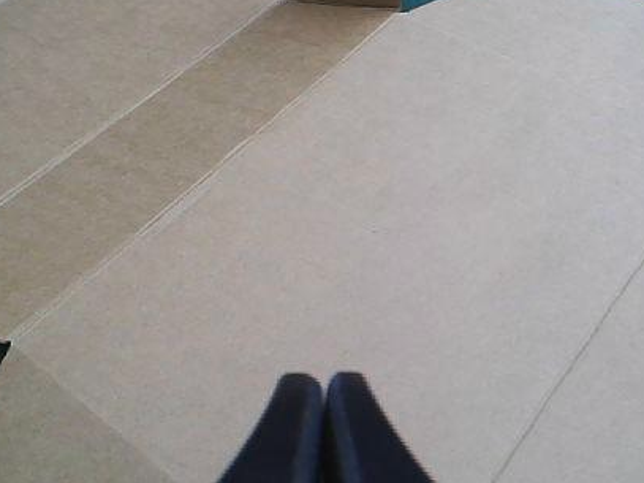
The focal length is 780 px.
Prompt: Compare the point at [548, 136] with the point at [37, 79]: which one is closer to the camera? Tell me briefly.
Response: That's the point at [548, 136].

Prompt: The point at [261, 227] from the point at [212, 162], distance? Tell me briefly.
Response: approx 0.06 metres

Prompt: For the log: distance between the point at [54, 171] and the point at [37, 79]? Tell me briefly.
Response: Estimated: 0.09 metres.

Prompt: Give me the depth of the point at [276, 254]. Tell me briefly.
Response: Around 0.36 metres.

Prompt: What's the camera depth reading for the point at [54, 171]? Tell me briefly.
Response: Around 0.41 metres.

